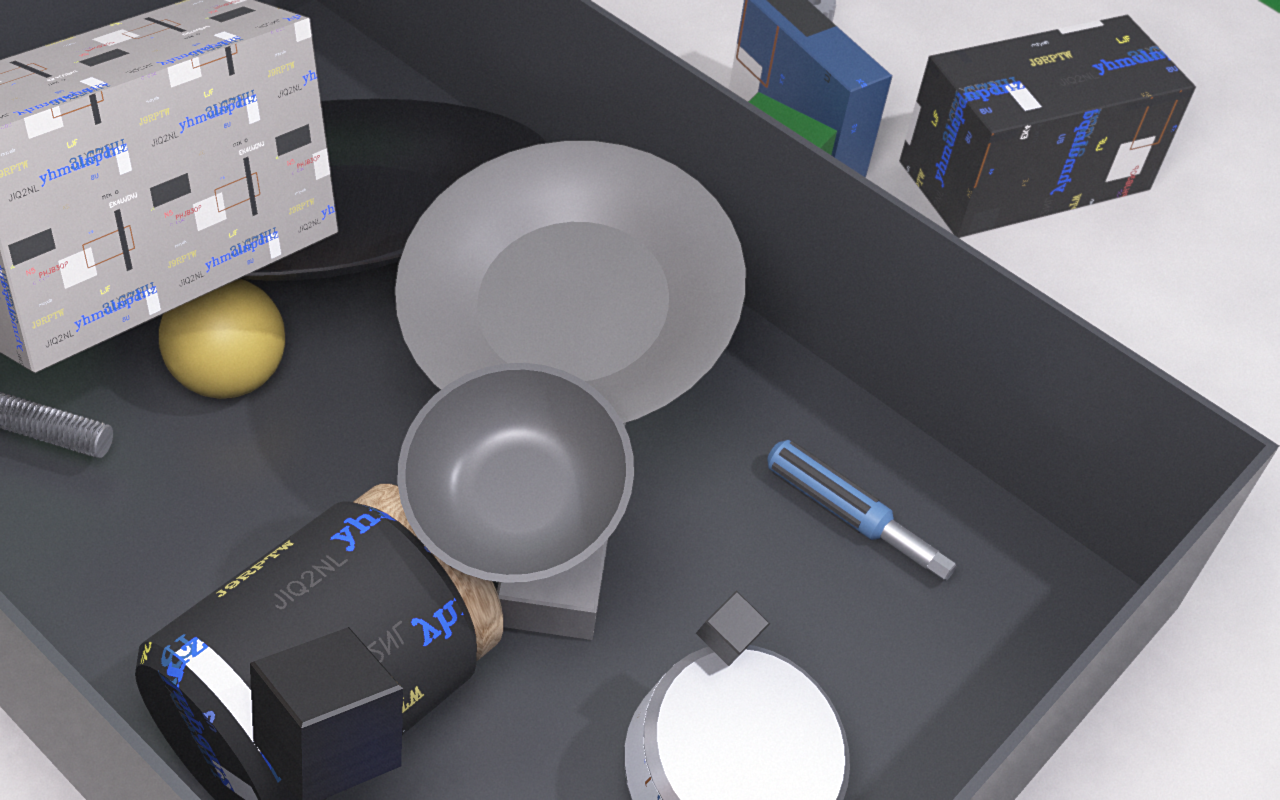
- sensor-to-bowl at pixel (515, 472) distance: 25.4 in
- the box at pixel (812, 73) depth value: 34.4 in
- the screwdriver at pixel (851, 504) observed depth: 29.3 in
